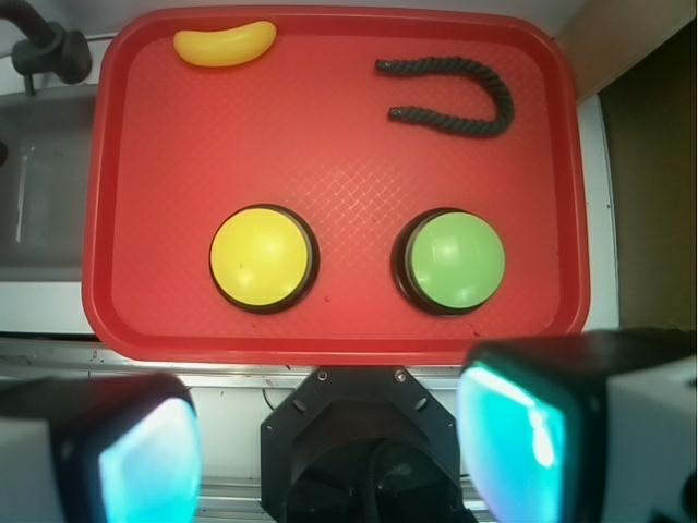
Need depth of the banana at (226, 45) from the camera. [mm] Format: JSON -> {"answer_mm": 289}
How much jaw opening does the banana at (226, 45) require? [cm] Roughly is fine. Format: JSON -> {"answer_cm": 3}
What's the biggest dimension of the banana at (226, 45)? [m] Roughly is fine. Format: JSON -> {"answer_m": 0.09}
